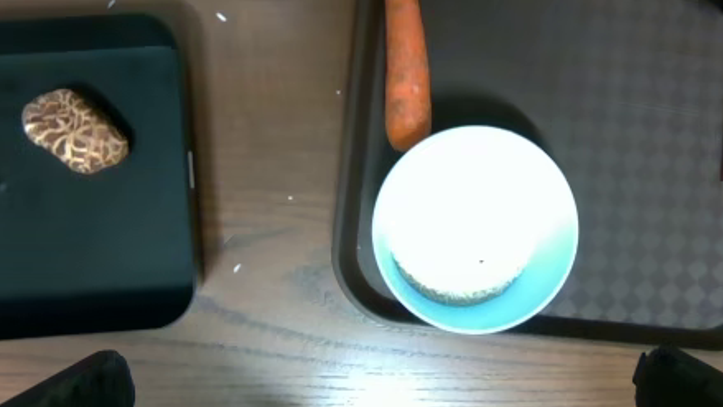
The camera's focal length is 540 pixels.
### Suppose the planner flips the frame vertically. Which side, right or left, holds the shallow black tray at (577, 30)?
right

### Because of the shallow black tray at (577, 30), which side of the frame is the risky lane, left or right?
right

### For someone facing the lens head-on, which arm, right or left, could reach the light blue cup without crossing their body?
left

